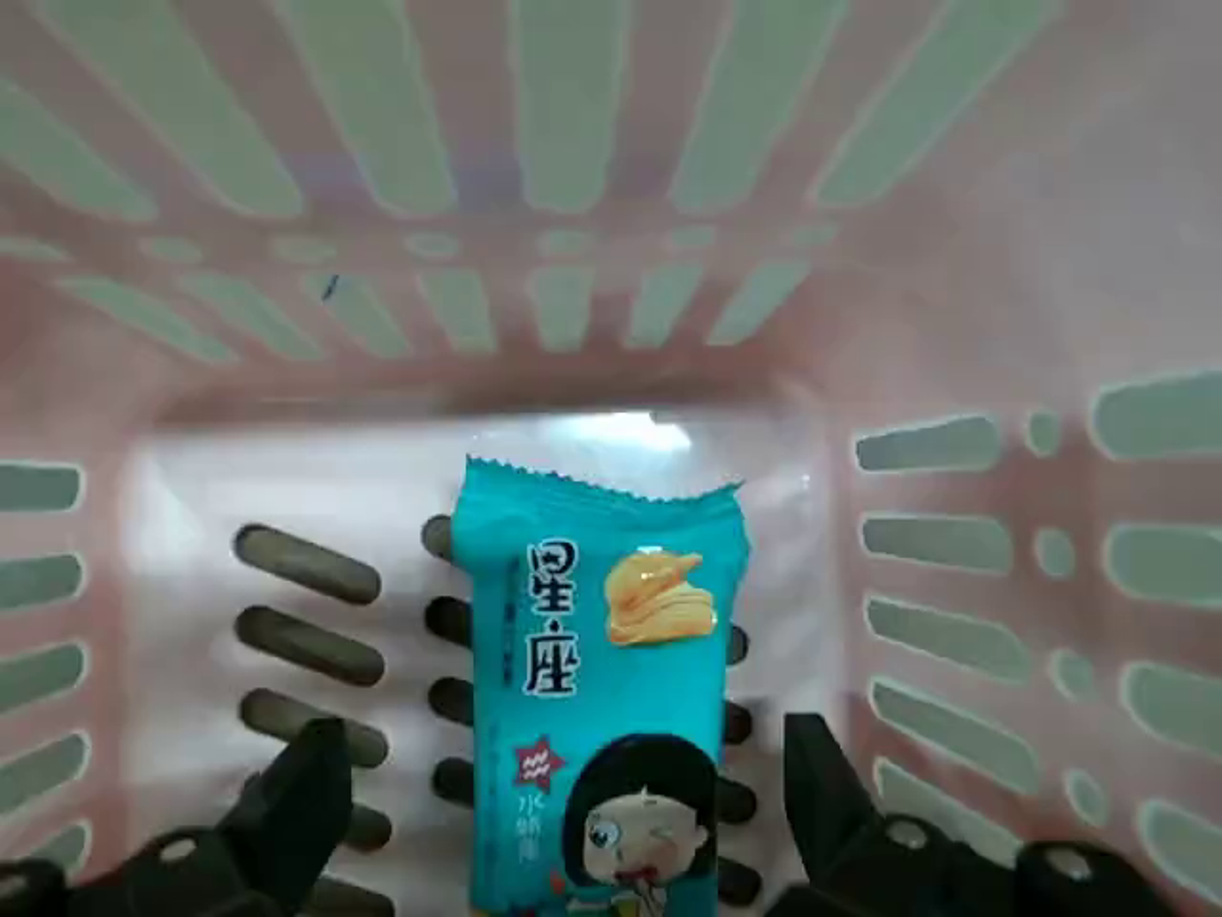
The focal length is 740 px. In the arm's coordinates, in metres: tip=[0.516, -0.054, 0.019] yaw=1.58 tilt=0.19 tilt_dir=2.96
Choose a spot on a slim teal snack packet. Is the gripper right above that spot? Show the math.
Slim teal snack packet: pixel (594, 709)
Where the gripper would land: (573, 720)
Error right in the picture ≈ 0.005 m
Error up in the picture ≈ 0.008 m
Picture right, in the arm's axes = (cos(yaw), sin(yaw)) = (cos(1.58), sin(1.58)) = (-0.009, 1.000)
Picture up, in the arm's axes = (-sin(yaw), cos(yaw)) = (-1.000, -0.009)
Move = error right · picture right + error up · picture up = 0.005 · (-0.009, 1.000) + 0.008 · (-1.000, -0.009) = (-0.008, 0.005) m
New position = tip + move = (0.516, -0.054) + (-0.008, 0.005) = (0.508, -0.049) m
Length of the move = √((-0.008)² + 0.005²) = 0.009 m
Lined up (within 0.02 m)? 0.009 < 0.02, so yes
